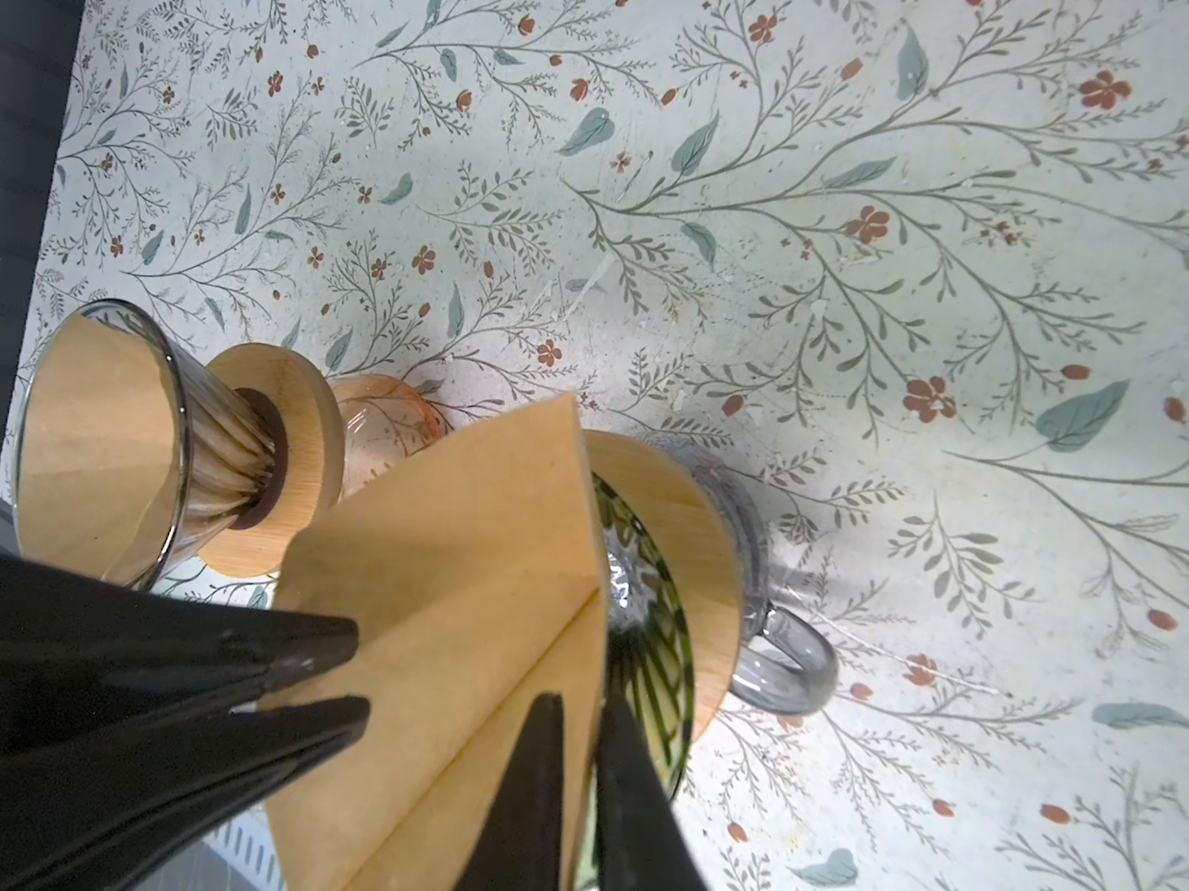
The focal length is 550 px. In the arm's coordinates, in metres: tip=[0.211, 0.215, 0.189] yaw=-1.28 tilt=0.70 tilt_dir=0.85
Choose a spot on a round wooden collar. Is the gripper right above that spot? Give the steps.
Round wooden collar: pixel (268, 370)
Spot straight below the gripper: (729, 565)
Gap right in the image: about -0.184 m
Gap up in the image: about 0.083 m
Image right, in the arm's axes = (cos(yaw), sin(yaw)) = (cos(-1.28), sin(-1.28)) = (0.287, -0.958)
Image up, in the arm's axes = (-sin(yaw), cos(yaw)) = (0.958, 0.287)
Move = gap right * image right + gap up * image up = -0.184 * (0.287, -0.958) + 0.083 * (0.958, 0.287) = (0.027, 0.200) m
New position = tip + move = (0.211, 0.215) + (0.027, 0.200) = (0.238, 0.415) m
Length of the move = sqrt(0.027^2 + 0.200^2) = 0.202 m
Lined up (within 0.02 m)? 0.202 >= 0.02, so no
